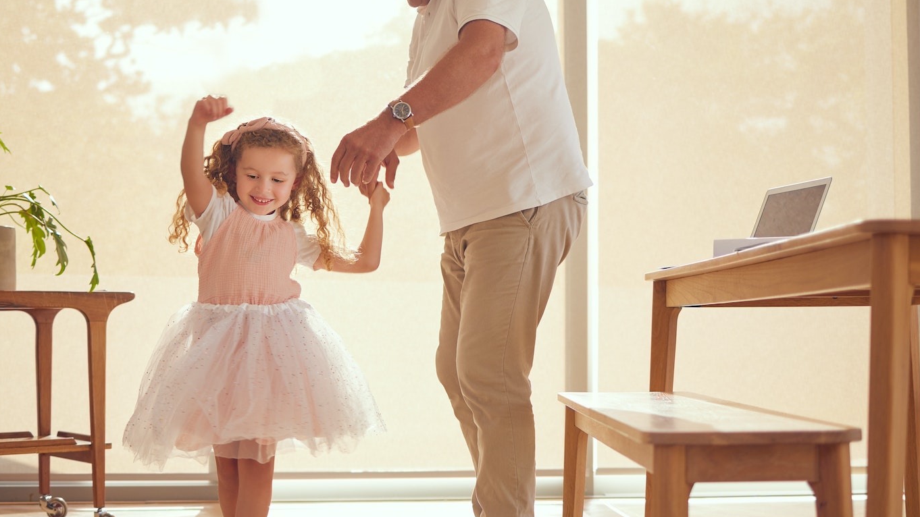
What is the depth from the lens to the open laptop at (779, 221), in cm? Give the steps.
Edges: (713, 255), (831, 179)
Actual span across the line of sight ≈ 31.3 cm
Apparent span = √((831 − 713)² + (255 − 179)²) = 140 px
Focal length ≈ 920 px
Distance from the camera = focal length × actual span / apparent span = 920 × 31.3 / 140 = 205.7 cm
